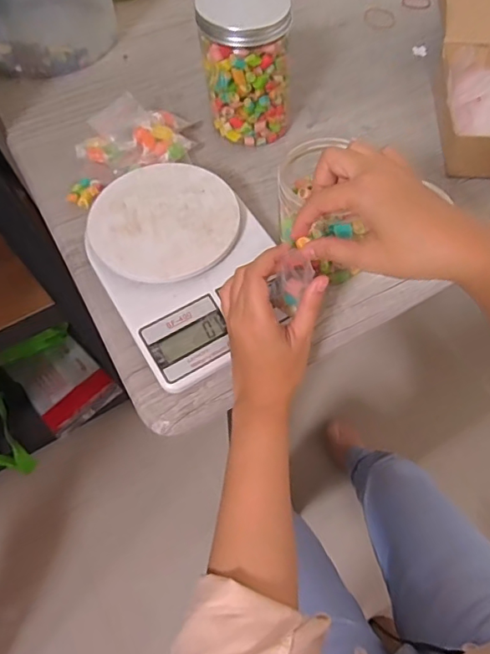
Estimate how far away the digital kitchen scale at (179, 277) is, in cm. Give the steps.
Endpoints: (119, 176), (228, 361)
Real size: about 19.4 cm
Size in the image = sqrt((228 - 119)^2 + (361 - 176)^2) = 215 px
Focal length: about 500 px
Distance = focal length * real size / size in the image = 500 * 19.4 / 215 = 45.1 cm
